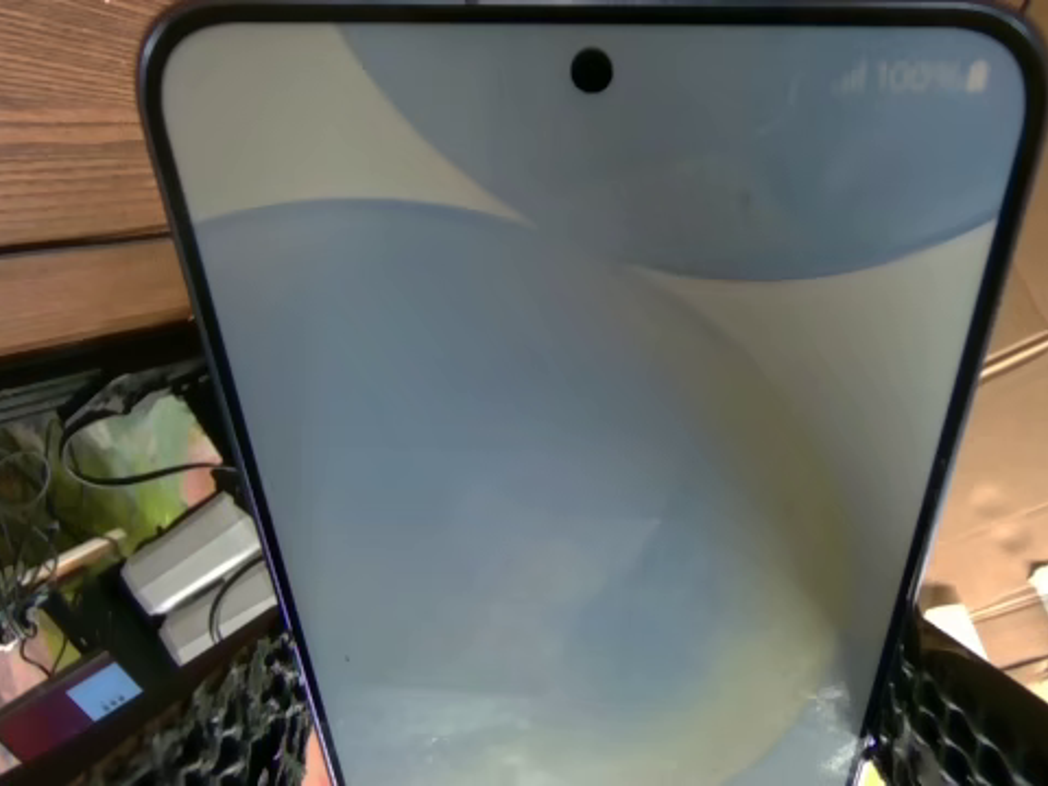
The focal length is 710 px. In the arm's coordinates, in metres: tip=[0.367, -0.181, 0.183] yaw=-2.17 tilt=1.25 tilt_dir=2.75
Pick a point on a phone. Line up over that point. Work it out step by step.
Phone: pixel (594, 241)
Spot straight below the gripper: (601, 645)
Offset right in the picture ~ 0.025 m
Offset up in the picture ~ 0.028 m
Picture right, in the arm's axes = (cos(yaw), sin(yaw)) = (cos(-2.17), sin(-2.17)) = (-0.564, -0.826)
Picture up, in the arm's axes = (-sin(yaw), cos(yaw)) = (0.826, -0.564)
Move = offset right * picture right + offset up * picture up = 0.025 * (-0.564, -0.826) + 0.028 * (0.826, -0.564) = (0.009, -0.036) m
Target = tip + move = (0.367, -0.181) + (0.009, -0.036) = (0.376, -0.217) m
Length of the move = sqrt(0.009**2 + (-0.036)**2) = 0.037 m
Lined up already (within 0.02 m)? 0.037 >= 0.02, so no
